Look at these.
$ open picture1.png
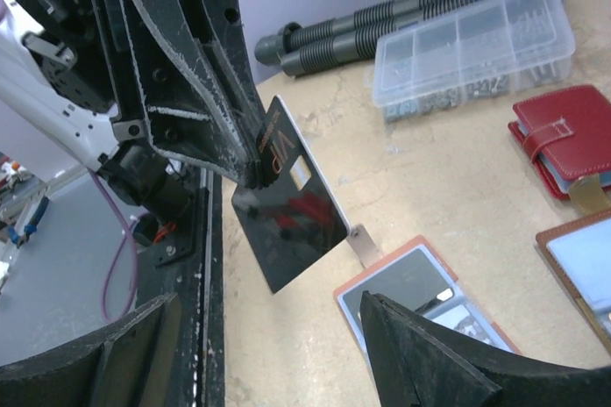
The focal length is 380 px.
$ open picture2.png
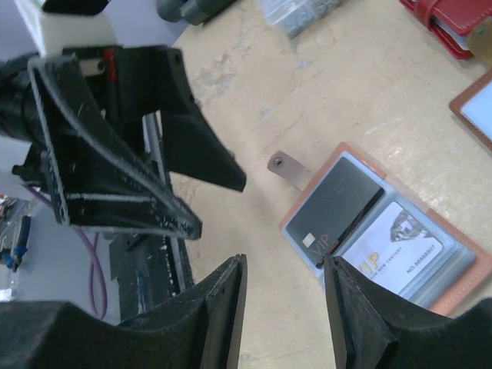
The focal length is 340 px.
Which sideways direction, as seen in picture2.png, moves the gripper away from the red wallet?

left

